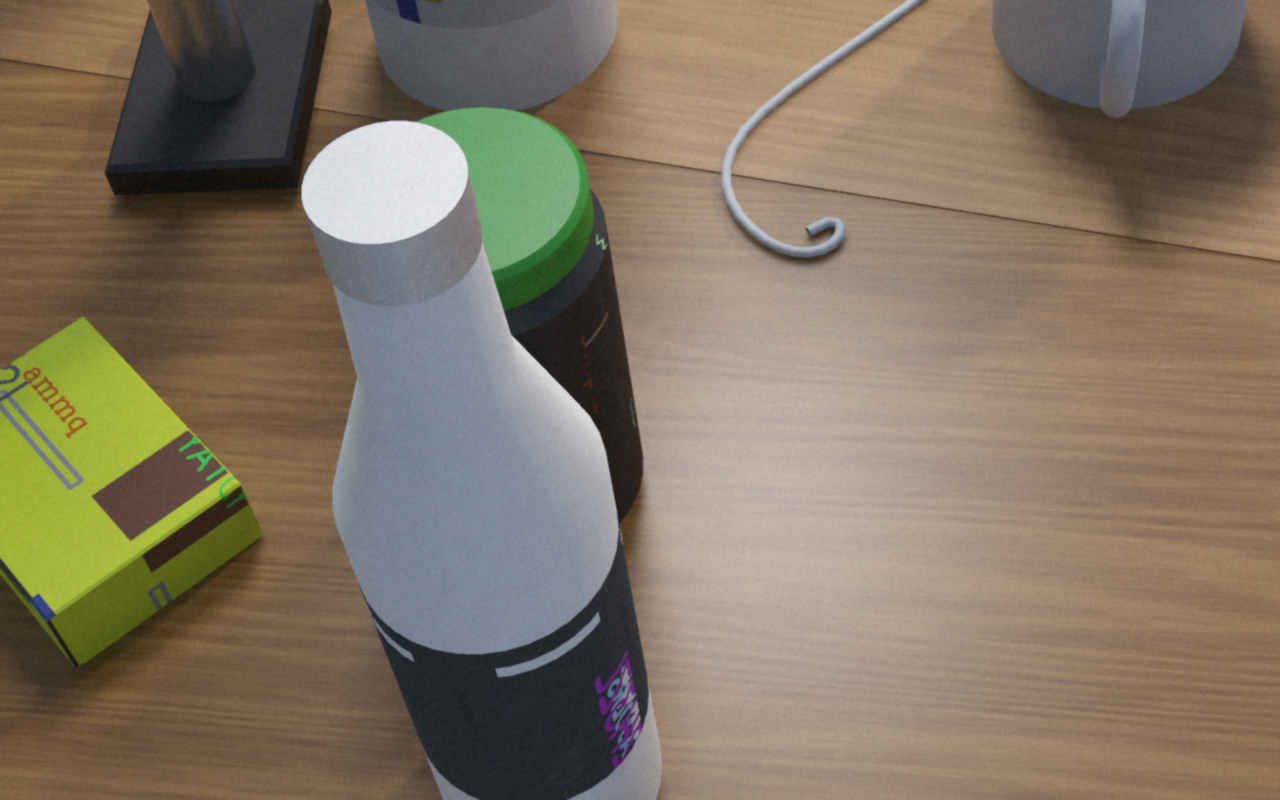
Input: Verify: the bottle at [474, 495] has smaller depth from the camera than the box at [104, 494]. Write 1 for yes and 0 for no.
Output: 1
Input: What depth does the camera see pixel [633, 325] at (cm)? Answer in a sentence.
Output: Pixel [633, 325] lies at roughly 62.6cm from the camera.
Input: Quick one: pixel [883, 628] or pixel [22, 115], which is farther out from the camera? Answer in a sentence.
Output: Of the two, pixel [22, 115] and pixel [883, 628], the farther is pixel [22, 115].
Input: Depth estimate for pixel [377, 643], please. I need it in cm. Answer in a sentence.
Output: The scene depth at pixel [377, 643] is 56.3cm.
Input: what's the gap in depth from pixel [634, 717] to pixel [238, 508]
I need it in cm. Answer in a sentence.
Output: From the camera, pixel [238, 508] is more distant than pixel [634, 717] by 9.0cm.
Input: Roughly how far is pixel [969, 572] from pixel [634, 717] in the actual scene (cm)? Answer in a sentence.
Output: The segment joining pixel [969, 572] and pixel [634, 717] has a length of 12.5cm.
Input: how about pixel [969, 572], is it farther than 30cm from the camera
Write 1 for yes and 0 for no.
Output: 1
